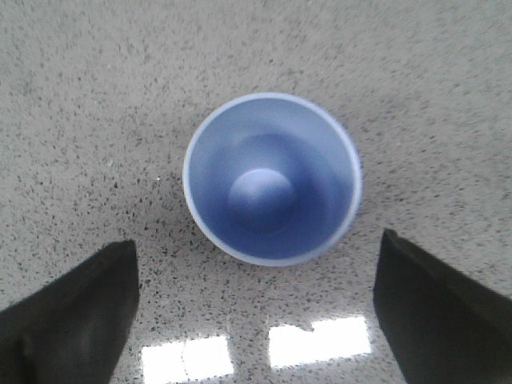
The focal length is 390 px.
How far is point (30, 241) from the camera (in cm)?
26.5
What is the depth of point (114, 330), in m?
0.098
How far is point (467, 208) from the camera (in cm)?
28.0
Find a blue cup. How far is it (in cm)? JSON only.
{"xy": [273, 183], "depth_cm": 27.9}
